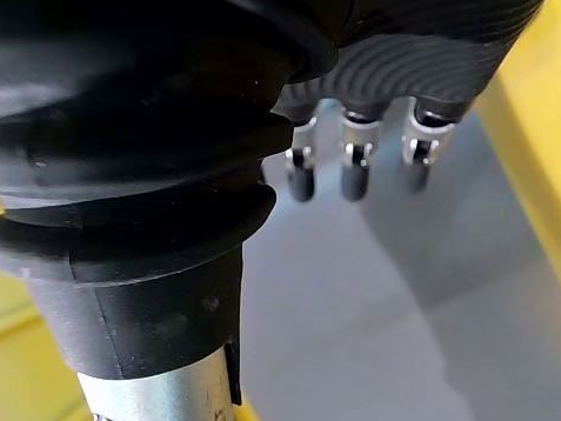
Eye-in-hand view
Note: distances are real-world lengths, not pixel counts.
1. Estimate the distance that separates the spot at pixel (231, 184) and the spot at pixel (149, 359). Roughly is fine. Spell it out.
four centimetres
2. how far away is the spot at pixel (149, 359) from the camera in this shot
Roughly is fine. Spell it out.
eight centimetres
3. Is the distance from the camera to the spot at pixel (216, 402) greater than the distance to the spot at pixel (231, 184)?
yes
